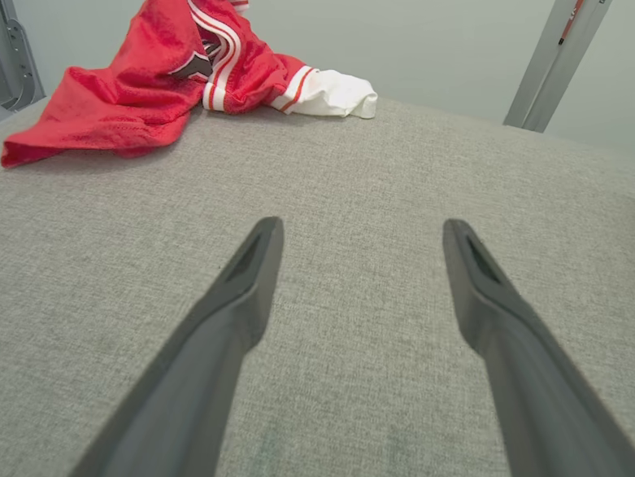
[request] What's the depth of point (456, 265) in this frame?
[reply] 0.092 m.
[request] Kindly provide the distance between point (96, 383) and point (367, 266).
[reply] 0.134 m.
[request] Am I right that point (367, 266) is closer to the camera than point (96, 383), or not?
[reply] Nope.
[request] 0.7 m: is point (328, 119) farther than that from the camera?
[reply] Nope.
[request] For point (524, 375) and point (60, 238), whose distance to the camera is larger?
[reply] Point (60, 238).
[request] How much distance separates the camera from point (24, 7)?
[reply] 0.753 m.
